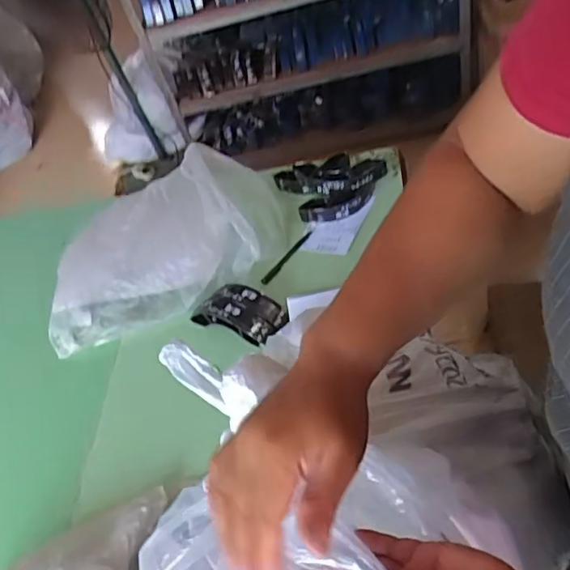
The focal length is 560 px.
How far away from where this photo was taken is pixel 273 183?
116.5 cm

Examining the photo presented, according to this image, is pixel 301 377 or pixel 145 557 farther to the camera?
pixel 145 557

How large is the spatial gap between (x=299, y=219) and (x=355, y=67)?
3.425 ft

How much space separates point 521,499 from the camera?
59.3 cm

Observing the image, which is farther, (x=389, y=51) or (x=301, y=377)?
(x=389, y=51)

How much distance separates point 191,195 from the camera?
1.032 meters

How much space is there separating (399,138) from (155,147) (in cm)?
103.8

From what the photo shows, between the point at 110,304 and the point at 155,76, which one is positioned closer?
the point at 110,304

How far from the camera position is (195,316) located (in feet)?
3.142

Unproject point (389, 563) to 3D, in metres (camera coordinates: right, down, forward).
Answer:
(0.075, 0.200, 0.402)

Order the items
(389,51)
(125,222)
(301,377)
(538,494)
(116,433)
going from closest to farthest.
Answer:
(301,377)
(538,494)
(116,433)
(125,222)
(389,51)

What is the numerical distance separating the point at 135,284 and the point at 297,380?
68.6 cm

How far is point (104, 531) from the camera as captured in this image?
75.6 centimetres

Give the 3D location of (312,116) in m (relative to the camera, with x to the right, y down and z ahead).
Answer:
(0.101, -0.631, 2.094)

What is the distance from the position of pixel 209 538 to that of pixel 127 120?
2.154 m

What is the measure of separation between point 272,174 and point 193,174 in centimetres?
18.8

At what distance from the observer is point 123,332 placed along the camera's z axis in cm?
100.1

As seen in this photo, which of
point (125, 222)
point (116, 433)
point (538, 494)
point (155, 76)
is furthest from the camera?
point (155, 76)

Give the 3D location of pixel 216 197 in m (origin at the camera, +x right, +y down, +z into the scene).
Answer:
(-0.123, -0.158, 1.006)

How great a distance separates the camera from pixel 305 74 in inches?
78.37

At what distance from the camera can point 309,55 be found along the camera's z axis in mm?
2009

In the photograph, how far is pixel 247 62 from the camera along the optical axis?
2.046 metres

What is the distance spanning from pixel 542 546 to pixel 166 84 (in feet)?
7.049
